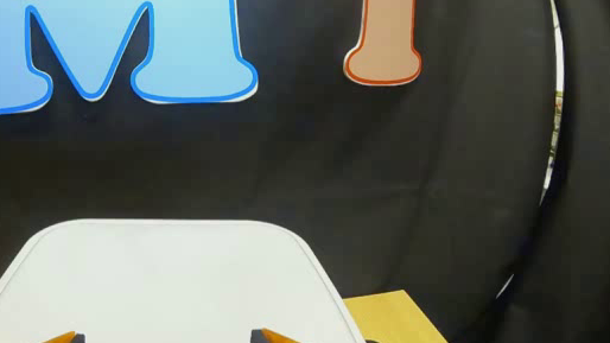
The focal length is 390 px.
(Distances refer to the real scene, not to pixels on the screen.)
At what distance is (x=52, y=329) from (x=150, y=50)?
0.331m

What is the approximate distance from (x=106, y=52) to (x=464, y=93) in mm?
512

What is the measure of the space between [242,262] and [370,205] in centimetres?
35.9

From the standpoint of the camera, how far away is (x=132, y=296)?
180mm

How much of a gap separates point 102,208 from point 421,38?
508mm

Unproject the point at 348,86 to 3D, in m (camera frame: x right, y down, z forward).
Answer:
(0.061, -0.123, 0.483)

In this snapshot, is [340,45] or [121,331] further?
[340,45]

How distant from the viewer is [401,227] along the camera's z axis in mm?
606

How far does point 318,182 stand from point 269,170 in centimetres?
7.5

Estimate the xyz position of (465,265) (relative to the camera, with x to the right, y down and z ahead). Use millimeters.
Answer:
(322, 188, 661)

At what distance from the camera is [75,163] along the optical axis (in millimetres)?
376

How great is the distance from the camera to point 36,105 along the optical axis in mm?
332

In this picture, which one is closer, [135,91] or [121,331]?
[121,331]

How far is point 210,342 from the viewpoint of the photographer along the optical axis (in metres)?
0.160

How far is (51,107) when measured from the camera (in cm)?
34.3

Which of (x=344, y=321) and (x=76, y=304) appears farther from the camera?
(x=344, y=321)

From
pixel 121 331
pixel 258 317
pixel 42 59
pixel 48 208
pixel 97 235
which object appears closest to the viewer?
pixel 121 331

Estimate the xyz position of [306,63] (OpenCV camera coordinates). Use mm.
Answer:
(9, -147, 447)

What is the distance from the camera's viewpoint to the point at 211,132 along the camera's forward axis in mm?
429

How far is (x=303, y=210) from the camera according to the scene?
52.4 centimetres

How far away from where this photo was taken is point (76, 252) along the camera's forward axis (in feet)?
0.678

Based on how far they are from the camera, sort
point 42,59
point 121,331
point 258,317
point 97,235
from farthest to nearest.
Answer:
point 42,59, point 97,235, point 258,317, point 121,331

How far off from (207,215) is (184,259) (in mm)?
246
